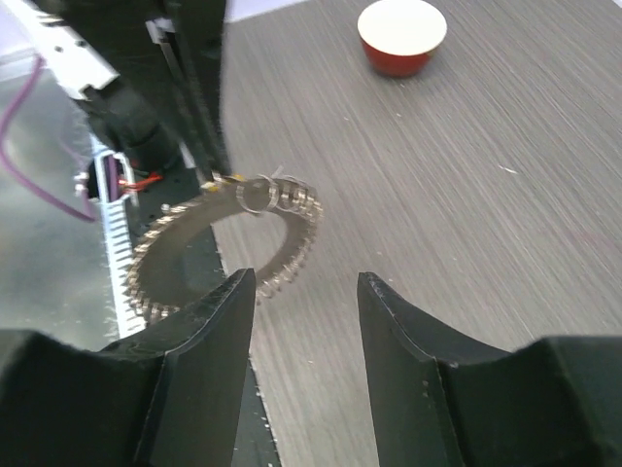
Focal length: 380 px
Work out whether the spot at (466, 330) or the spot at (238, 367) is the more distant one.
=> The spot at (466, 330), it's more distant.
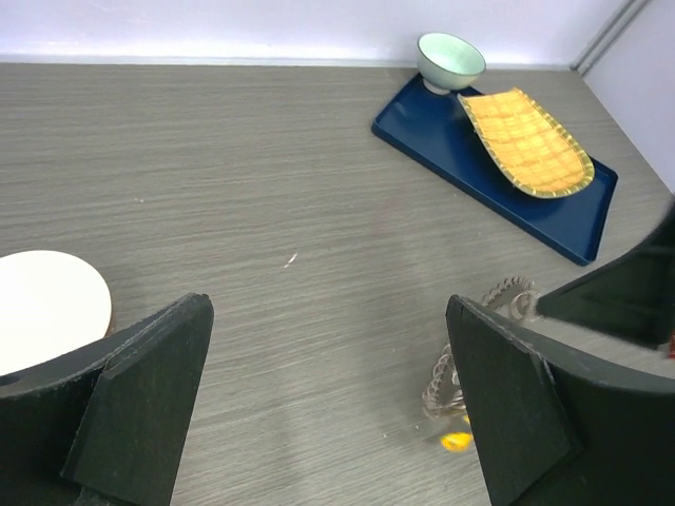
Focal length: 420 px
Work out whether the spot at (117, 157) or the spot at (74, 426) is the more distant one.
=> The spot at (117, 157), it's more distant.
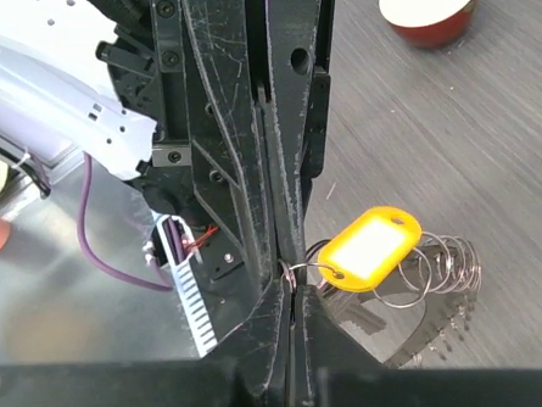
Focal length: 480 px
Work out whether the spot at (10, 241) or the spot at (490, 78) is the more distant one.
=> The spot at (10, 241), it's more distant.
